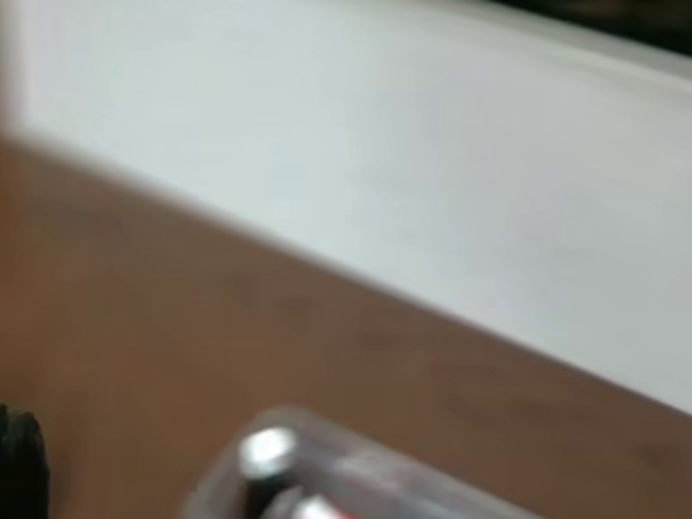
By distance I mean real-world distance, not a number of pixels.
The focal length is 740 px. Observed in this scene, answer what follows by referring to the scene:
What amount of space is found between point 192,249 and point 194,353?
21.1cm

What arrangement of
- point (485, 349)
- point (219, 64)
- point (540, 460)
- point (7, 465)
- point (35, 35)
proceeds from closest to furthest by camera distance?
1. point (7, 465)
2. point (540, 460)
3. point (485, 349)
4. point (219, 64)
5. point (35, 35)

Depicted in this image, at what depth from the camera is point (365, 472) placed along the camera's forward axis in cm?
63.7

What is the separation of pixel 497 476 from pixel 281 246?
44.8 cm

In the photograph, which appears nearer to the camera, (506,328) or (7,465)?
(7,465)

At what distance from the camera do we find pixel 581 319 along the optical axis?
84.4cm

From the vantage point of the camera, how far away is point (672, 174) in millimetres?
715

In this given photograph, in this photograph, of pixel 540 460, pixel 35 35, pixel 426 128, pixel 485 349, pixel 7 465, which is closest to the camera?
pixel 7 465

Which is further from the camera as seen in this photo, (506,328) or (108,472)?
(506,328)

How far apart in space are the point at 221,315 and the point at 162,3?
413 mm

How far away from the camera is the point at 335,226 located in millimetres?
969

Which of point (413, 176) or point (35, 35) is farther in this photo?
point (35, 35)

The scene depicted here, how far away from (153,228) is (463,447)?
53.3 cm

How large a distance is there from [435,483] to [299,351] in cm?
29.2

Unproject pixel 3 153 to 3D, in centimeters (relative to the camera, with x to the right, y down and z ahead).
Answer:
(-52.7, -16.6, 118.0)

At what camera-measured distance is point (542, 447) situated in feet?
2.526

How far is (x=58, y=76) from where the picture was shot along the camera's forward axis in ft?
3.686

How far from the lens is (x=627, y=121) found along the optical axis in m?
0.716

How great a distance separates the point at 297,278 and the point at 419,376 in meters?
0.227

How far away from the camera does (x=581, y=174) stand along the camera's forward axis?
76.4 centimetres

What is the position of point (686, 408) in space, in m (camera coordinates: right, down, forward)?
(0.390, 0.171, 0.825)

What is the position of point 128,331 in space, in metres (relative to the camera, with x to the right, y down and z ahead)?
(-0.242, 0.079, 0.865)

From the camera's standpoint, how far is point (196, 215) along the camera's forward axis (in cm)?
108.6
